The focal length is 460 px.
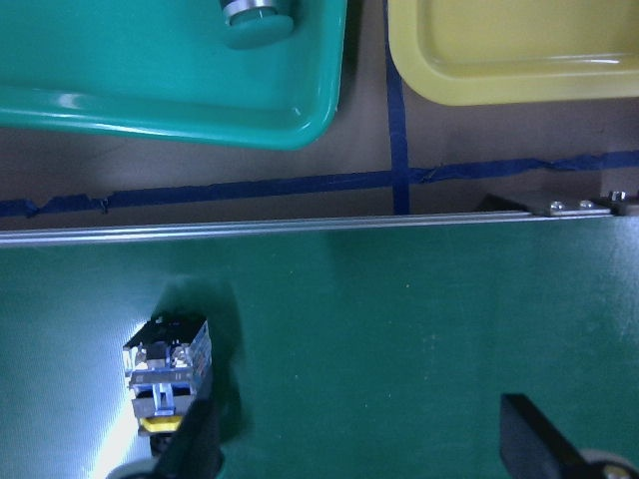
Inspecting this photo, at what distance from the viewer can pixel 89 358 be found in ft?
0.75

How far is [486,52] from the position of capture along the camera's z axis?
0.862 feet

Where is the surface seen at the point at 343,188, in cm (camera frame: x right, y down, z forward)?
(1.4, -3.1, 28.2)

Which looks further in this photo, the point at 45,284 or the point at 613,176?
the point at 613,176

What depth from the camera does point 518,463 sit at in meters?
0.13

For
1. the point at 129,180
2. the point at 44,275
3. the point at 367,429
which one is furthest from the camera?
the point at 129,180

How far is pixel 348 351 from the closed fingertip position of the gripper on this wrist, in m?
0.07

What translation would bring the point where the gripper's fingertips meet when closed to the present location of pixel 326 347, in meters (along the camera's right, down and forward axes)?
(-0.009, -0.004, 0.071)

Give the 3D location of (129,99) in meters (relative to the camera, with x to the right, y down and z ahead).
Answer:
(-0.109, -0.080, 0.263)

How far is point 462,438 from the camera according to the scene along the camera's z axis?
246 mm

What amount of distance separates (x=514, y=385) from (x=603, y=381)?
4.6cm

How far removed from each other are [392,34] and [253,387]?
19.2cm

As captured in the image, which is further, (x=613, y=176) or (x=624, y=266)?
(x=613, y=176)

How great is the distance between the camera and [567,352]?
0.23 metres

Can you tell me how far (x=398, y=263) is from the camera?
0.22 m

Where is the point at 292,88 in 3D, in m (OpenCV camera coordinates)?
(-0.017, -0.086, 0.263)

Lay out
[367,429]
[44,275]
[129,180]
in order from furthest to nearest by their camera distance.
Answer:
[129,180] > [367,429] > [44,275]

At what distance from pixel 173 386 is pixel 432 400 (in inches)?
5.08

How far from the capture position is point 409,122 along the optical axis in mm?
273

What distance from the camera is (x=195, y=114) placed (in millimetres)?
256

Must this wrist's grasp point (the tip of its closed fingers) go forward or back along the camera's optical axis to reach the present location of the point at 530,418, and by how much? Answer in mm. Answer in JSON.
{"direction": "back", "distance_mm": 34}

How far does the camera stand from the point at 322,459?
24.7cm

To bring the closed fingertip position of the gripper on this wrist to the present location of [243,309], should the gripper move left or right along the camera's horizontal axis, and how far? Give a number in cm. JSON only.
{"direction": "left", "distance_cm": 5.0}

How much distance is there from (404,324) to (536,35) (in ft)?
0.59

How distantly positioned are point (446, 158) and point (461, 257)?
0.08 meters

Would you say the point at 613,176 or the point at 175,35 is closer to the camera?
the point at 175,35

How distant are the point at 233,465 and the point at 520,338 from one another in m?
0.16
